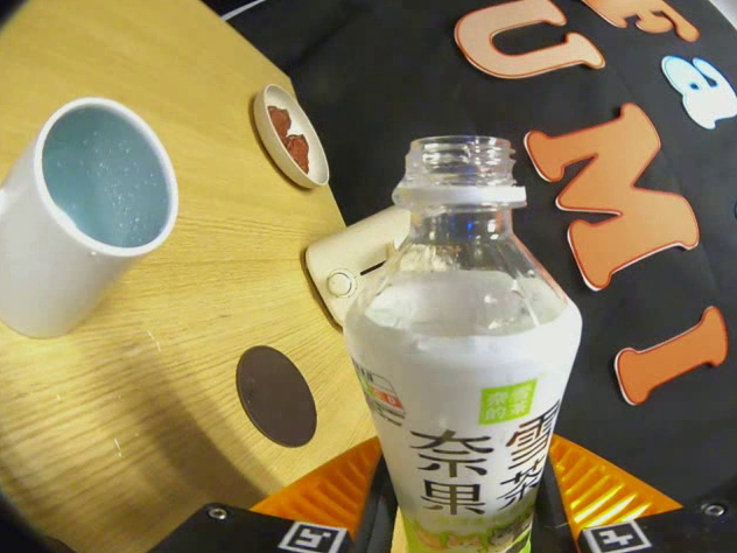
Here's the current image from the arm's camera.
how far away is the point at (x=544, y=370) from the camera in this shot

Around 0.073m.

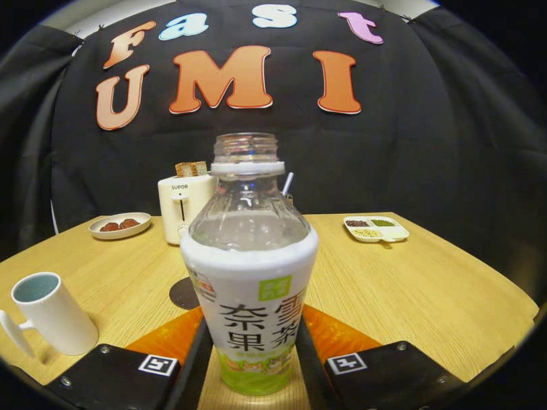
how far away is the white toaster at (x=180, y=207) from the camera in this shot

Around 0.400m.

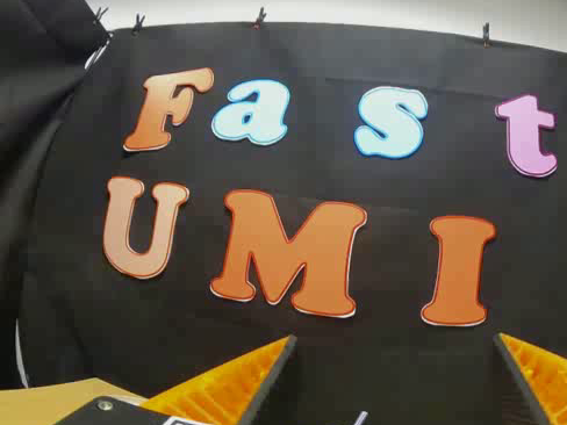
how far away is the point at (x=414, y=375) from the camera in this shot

Around 0.705m.

